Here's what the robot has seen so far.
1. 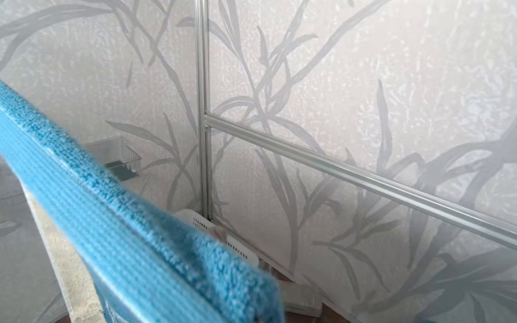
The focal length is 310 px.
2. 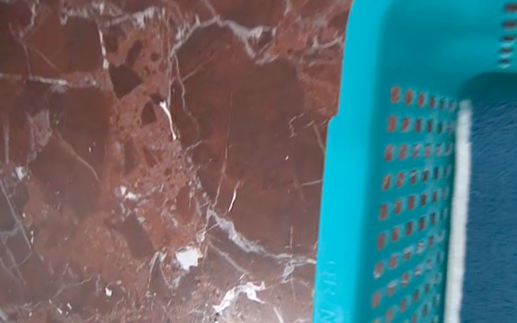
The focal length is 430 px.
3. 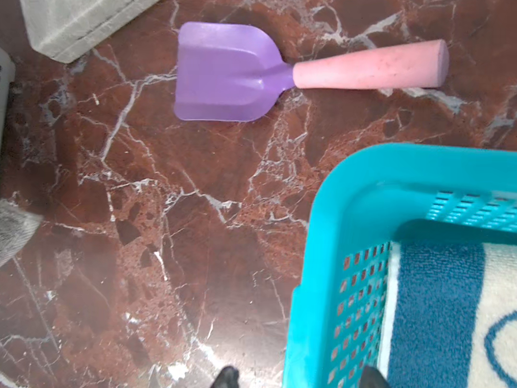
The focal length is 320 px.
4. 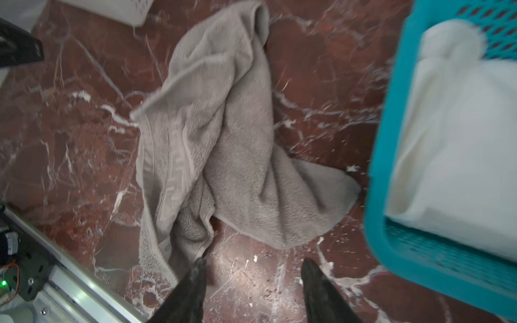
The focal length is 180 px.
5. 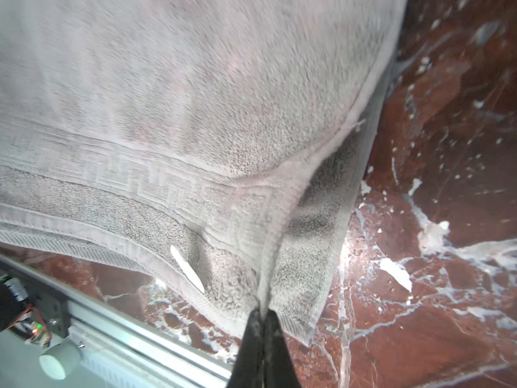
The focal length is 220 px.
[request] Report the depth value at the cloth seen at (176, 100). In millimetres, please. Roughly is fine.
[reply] 154
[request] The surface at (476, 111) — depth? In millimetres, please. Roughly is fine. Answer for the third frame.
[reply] 197
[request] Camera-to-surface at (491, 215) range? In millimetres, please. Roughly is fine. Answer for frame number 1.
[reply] 624
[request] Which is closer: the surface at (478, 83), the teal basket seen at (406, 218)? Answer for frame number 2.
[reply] teal basket seen at (406, 218)
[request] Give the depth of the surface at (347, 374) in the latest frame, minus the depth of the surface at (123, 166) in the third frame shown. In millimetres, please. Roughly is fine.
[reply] -146
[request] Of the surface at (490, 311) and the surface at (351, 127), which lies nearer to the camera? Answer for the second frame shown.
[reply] surface at (351, 127)
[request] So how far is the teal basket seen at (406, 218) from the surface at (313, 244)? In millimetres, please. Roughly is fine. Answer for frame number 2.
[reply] 109
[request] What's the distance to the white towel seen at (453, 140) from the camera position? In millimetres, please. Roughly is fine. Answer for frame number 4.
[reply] 165
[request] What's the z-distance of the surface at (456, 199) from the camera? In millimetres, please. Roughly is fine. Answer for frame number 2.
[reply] 206
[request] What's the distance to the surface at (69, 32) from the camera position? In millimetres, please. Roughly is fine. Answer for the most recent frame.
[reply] 167
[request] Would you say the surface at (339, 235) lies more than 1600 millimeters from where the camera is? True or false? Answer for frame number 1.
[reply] false
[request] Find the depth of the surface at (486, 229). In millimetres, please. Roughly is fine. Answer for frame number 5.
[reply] 129
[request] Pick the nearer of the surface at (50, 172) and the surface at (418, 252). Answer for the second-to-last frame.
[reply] surface at (418, 252)
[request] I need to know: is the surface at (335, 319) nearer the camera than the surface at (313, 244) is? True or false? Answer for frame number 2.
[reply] true
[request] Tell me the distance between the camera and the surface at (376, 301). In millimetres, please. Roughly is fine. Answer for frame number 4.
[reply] 222
